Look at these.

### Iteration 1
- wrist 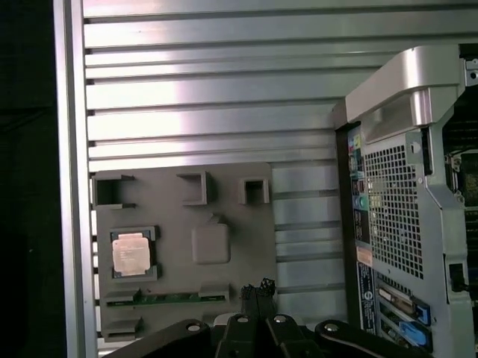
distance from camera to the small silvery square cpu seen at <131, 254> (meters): 0.35
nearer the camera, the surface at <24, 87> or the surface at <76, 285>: surface at <76, 285>

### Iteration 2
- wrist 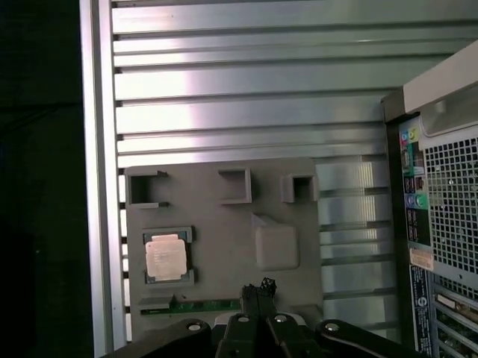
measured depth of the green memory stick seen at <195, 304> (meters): 0.33
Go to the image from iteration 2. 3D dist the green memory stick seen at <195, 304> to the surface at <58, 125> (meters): 1.15

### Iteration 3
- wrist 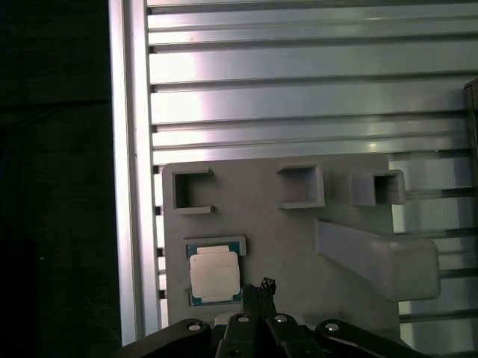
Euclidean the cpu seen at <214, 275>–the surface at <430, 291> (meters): 0.17
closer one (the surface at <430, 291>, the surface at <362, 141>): surface at <430, 291>
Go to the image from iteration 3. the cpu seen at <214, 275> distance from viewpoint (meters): 0.26
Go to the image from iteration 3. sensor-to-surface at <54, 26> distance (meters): 1.14

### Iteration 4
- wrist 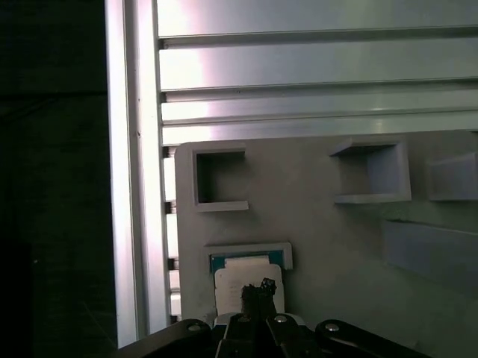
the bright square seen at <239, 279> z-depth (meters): 0.19
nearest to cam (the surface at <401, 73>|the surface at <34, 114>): surface at <401, 73>
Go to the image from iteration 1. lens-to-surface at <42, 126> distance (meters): 1.21
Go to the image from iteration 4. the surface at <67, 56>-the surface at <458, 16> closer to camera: surface at <458, 16>
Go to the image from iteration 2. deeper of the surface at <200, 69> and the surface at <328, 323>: surface at <200, 69>
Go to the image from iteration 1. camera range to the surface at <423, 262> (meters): 0.23
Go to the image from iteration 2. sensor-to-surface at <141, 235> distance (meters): 0.32
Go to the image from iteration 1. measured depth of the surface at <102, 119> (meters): 0.37
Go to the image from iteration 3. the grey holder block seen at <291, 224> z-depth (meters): 0.28
